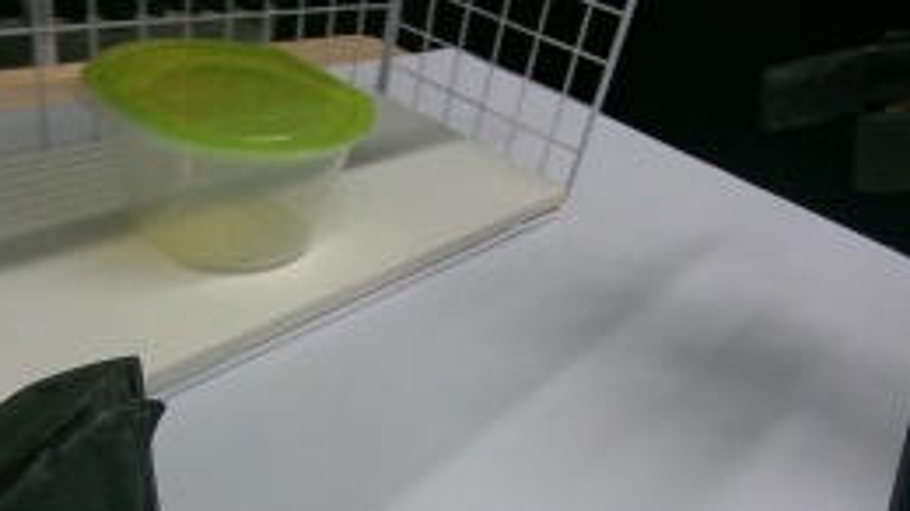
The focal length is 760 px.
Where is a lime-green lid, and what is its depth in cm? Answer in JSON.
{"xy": [225, 96], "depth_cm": 29.1}
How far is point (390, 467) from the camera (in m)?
0.260
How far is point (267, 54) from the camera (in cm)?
32.5
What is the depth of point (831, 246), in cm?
51.9
